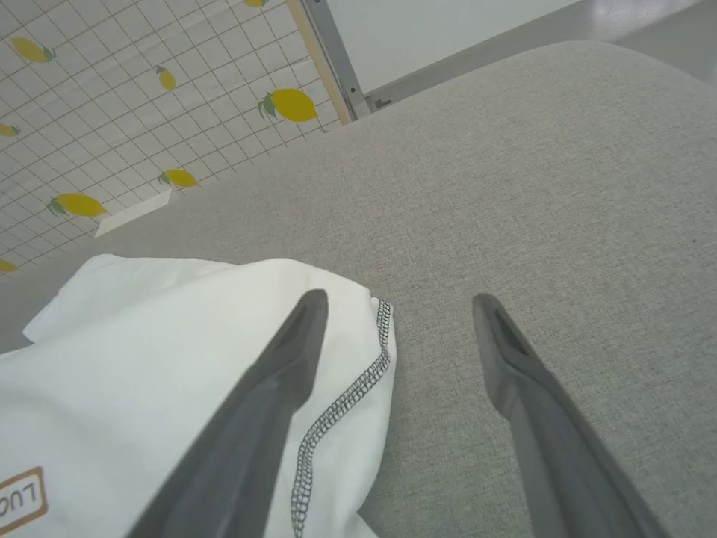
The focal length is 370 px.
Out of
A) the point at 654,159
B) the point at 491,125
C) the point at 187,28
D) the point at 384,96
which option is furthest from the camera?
the point at 384,96

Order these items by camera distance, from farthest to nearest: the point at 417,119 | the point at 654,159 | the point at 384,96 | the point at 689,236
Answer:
the point at 384,96
the point at 417,119
the point at 654,159
the point at 689,236

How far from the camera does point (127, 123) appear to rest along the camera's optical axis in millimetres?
792

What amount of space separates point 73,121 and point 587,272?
38.00 inches

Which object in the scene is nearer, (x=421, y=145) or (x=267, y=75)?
(x=421, y=145)

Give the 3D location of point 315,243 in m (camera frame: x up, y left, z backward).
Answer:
(0.019, 0.031, -0.280)

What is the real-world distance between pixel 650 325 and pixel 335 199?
229mm

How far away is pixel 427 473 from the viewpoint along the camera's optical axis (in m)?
0.171

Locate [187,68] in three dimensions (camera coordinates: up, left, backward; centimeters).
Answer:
(39.2, 33.1, -73.1)

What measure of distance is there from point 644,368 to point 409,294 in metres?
0.125

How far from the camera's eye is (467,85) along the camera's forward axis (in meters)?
0.359

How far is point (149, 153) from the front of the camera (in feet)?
2.781

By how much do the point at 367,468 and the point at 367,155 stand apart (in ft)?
0.839

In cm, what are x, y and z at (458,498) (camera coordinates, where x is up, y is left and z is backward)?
(-10.4, -4.5, -16.2)

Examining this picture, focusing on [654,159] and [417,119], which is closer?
[654,159]

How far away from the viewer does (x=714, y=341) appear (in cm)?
15.9

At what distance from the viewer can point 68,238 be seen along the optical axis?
98.3cm

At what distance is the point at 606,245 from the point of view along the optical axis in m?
0.204

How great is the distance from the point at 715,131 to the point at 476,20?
2.786 feet

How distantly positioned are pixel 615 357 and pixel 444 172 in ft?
0.569

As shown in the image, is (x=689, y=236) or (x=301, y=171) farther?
(x=301, y=171)

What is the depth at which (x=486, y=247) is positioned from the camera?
22.7 centimetres

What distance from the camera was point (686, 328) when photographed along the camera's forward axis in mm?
166
